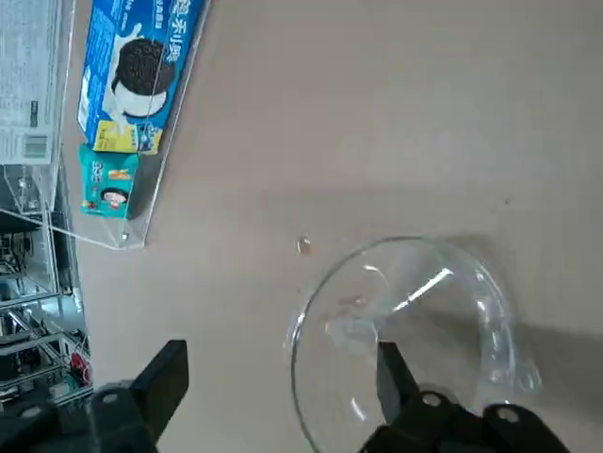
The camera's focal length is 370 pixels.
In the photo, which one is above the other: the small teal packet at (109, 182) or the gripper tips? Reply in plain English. In the photo, the small teal packet at (109, 182) is above the gripper tips.
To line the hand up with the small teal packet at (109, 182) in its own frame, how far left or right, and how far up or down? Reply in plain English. Go 19.5 cm to the left and 7.3 cm up.
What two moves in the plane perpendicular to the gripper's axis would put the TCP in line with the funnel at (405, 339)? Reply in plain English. The sideways and vertical offset from the gripper's axis to the funnel at (405, 339) is 6.9 cm to the right and 2.3 cm down.
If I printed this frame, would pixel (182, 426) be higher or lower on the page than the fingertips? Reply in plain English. In the frame, pixel (182, 426) appears lower than the fingertips.
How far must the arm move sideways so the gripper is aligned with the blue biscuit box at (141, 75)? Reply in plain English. From here, 13.7 cm to the left.
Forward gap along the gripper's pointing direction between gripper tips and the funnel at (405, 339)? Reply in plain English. About 6.5 cm, forward only.
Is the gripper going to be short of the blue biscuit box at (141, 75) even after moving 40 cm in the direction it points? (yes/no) No
